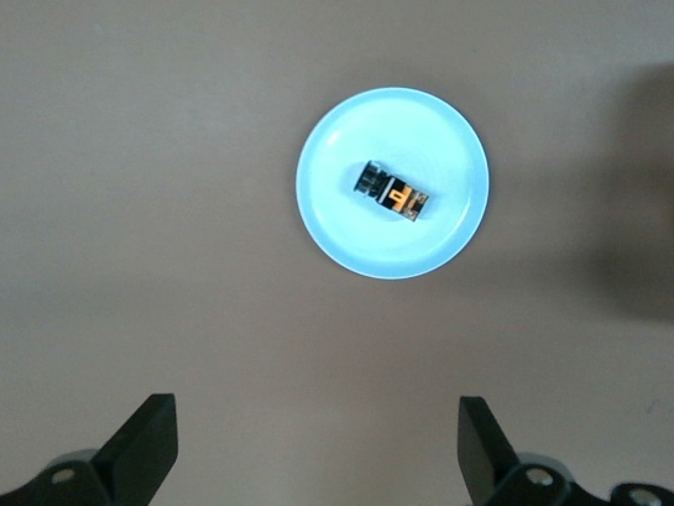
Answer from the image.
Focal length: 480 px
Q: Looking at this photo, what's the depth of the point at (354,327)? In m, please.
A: 0.521
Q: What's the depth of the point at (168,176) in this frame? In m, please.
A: 0.498
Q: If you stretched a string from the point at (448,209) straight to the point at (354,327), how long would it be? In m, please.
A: 0.160
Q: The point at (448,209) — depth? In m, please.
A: 0.476
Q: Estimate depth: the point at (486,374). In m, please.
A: 0.521
